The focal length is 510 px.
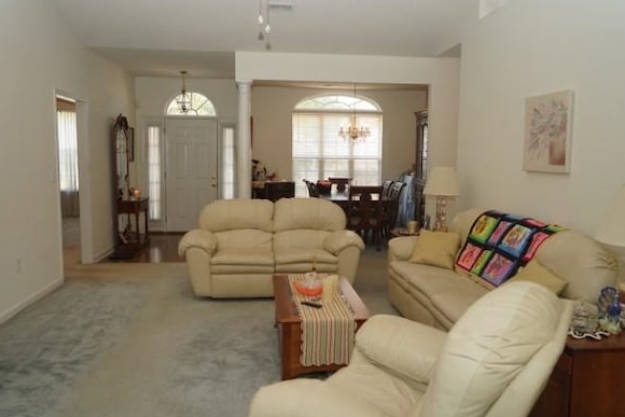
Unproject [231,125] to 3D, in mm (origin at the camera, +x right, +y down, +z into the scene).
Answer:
(-1379, -1407, 8608)

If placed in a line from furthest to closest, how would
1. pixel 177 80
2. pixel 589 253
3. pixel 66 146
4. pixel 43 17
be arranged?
pixel 66 146, pixel 177 80, pixel 43 17, pixel 589 253

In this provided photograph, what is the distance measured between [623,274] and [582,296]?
0.28 m

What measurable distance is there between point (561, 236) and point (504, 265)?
0.52m

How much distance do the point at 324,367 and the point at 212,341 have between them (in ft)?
3.44

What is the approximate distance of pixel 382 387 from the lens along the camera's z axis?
2182mm

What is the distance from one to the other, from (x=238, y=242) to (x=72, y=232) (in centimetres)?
489

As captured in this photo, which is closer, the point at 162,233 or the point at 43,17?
the point at 43,17

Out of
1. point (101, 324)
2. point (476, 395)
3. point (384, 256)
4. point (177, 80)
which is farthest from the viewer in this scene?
point (177, 80)

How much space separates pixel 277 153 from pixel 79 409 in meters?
6.82

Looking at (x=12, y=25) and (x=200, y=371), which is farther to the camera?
(x=12, y=25)

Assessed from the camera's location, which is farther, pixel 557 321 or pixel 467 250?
pixel 467 250

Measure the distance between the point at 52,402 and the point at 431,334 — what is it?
6.89ft

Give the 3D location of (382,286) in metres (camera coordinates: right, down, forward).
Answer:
(0.74, 0.83, 5.41)

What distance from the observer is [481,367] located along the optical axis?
4.41 ft

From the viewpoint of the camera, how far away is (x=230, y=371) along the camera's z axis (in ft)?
10.6

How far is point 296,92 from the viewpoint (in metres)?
9.19

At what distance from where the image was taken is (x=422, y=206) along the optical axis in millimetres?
7668

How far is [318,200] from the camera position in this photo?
539 cm

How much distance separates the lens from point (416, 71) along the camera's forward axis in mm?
6393

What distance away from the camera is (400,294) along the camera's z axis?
4302 millimetres

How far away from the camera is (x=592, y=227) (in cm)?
330

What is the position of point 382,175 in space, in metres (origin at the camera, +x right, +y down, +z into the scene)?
(1.30, -0.62, 9.49)
